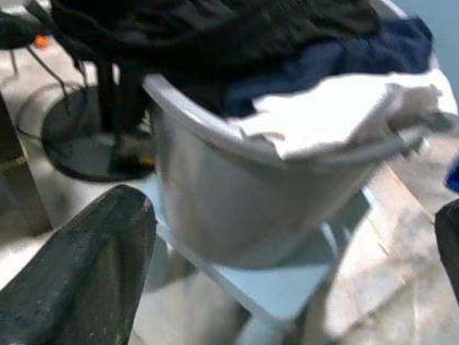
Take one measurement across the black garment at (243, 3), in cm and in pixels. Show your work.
True size ≈ 26.7 cm
Opposite edges: (53, 10), (366, 0)
Apparent size = √((366 − 53)² + (10 − 0)²) = 313 px
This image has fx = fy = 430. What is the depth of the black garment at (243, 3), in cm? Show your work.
Distance from the camera = focal length × true size / apparent size = 430 × 26.7 / 313 = 36.7 cm
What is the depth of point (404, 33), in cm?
45.5
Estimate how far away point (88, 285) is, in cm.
6.5
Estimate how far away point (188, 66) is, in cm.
35.3
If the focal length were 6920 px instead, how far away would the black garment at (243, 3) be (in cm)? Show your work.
Distance from the camera = focal length × true size / apparent size = 6920 × 26.7 / 313 = 590.3 cm
